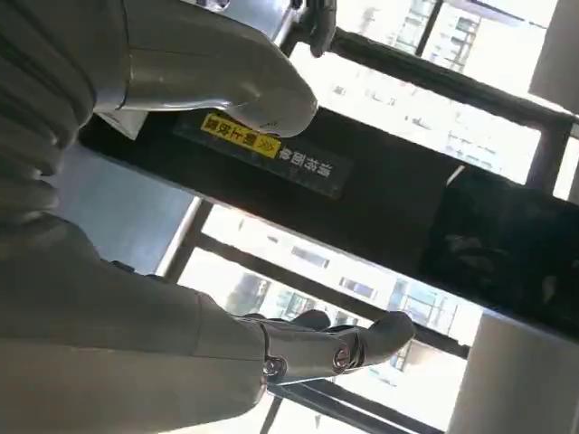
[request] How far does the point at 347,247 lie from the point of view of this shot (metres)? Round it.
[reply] Maybe 0.4 metres.
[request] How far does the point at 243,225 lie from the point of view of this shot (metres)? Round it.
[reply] Maybe 2.7 metres.
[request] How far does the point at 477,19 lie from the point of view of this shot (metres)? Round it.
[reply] Maybe 2.9 metres.
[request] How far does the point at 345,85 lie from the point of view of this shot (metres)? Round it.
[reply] Maybe 3.0 metres.
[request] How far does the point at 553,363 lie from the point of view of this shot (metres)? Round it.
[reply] Maybe 2.0 metres.
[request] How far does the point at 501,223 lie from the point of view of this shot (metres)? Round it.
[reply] Maybe 0.4 metres.
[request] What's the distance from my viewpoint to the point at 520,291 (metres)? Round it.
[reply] 0.4 metres from the camera.
